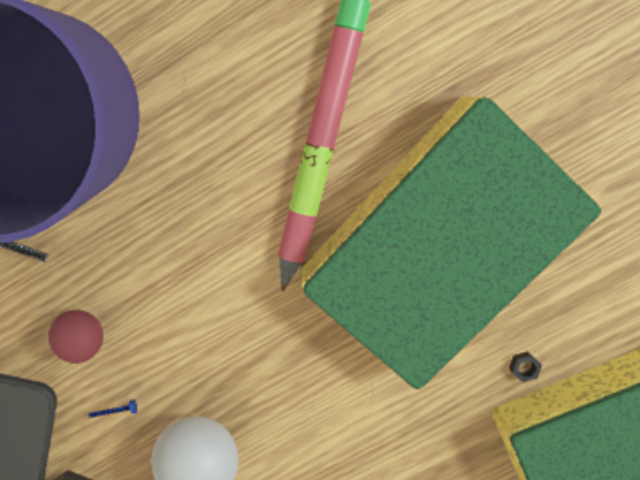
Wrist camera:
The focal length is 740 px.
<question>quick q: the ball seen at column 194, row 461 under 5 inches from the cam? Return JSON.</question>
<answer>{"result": false}</answer>
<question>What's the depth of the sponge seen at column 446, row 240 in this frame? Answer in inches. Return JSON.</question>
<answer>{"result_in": 12.8}</answer>
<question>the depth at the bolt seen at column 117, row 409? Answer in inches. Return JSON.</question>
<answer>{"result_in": 14.3}</answer>
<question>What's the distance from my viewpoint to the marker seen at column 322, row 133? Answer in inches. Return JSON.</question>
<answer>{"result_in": 13.1}</answer>
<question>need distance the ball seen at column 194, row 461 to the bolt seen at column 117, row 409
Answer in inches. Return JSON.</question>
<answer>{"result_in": 2.2}</answer>
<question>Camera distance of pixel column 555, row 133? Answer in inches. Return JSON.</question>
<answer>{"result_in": 13.9}</answer>
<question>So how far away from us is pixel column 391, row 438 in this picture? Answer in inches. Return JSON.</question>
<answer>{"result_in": 15.0}</answer>
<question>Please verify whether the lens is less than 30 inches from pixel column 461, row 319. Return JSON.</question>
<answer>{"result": true}</answer>
